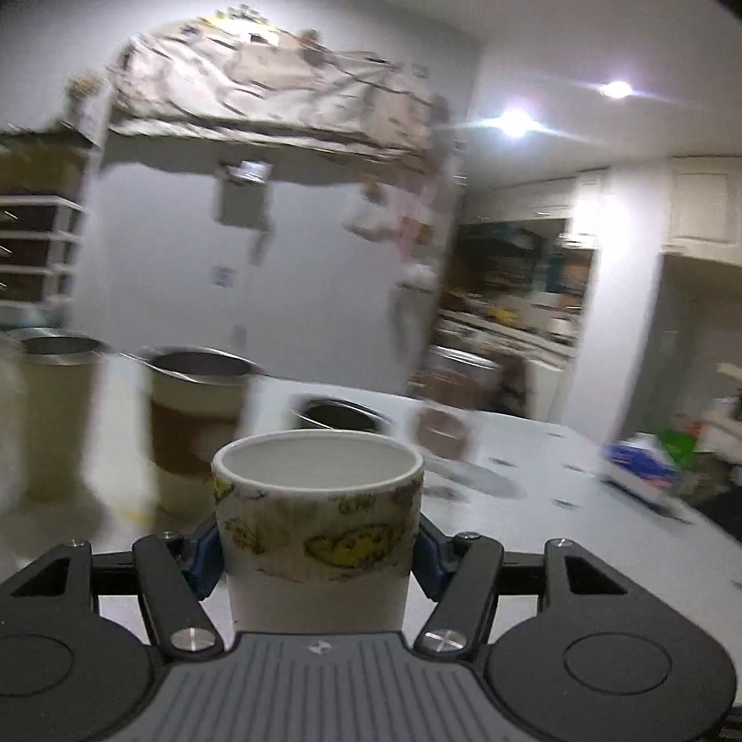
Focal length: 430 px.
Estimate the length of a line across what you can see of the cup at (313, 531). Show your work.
True size ≈ 5.3 cm
Edges: (218, 531), (418, 531)
Apparent size = 418 − 218 = 200 px
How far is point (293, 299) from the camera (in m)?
1.23
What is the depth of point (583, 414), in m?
1.78
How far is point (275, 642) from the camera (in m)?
0.06
